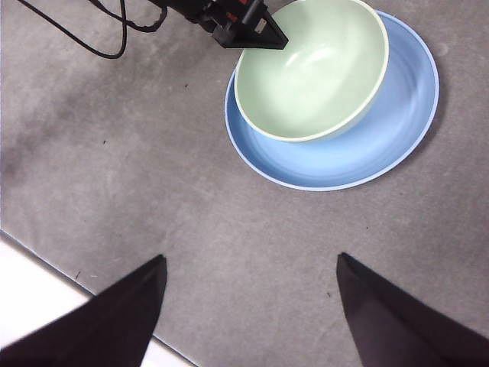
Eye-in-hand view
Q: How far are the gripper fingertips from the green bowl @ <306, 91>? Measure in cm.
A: 26.9
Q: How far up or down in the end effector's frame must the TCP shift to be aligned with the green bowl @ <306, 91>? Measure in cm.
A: up: 3.1
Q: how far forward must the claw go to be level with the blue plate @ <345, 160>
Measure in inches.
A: 8.2
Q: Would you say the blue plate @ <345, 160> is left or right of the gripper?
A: right
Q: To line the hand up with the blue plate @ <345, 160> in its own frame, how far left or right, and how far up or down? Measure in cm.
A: right: 9.0, down: 2.8
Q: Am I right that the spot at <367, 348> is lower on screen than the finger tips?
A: yes
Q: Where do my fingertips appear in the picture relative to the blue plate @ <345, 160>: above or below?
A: below
